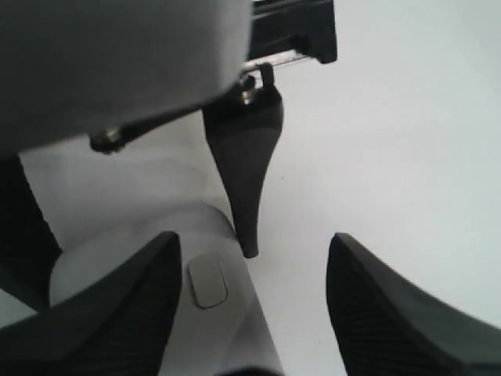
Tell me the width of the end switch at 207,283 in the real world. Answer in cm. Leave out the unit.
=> 1.2
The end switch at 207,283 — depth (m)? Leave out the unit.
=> 0.145
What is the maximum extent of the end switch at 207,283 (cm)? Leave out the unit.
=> 1.9
